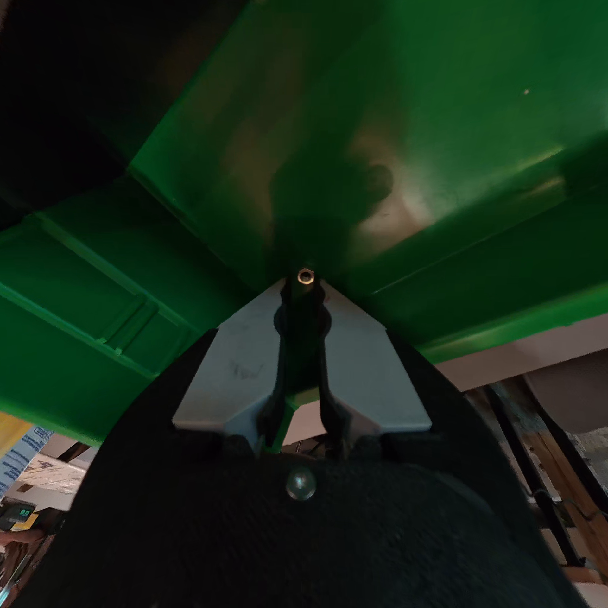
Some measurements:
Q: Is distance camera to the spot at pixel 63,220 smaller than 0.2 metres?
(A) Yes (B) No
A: (A)
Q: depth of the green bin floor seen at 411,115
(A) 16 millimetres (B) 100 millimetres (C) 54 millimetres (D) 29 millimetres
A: (B)
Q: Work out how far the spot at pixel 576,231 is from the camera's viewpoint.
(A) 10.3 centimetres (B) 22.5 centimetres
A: (A)
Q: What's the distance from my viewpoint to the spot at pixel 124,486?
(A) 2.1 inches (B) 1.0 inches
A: (A)
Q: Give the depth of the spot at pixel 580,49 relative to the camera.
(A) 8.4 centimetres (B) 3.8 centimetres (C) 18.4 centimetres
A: (A)
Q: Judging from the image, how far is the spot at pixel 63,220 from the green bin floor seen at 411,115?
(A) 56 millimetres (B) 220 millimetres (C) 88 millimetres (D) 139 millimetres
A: (D)
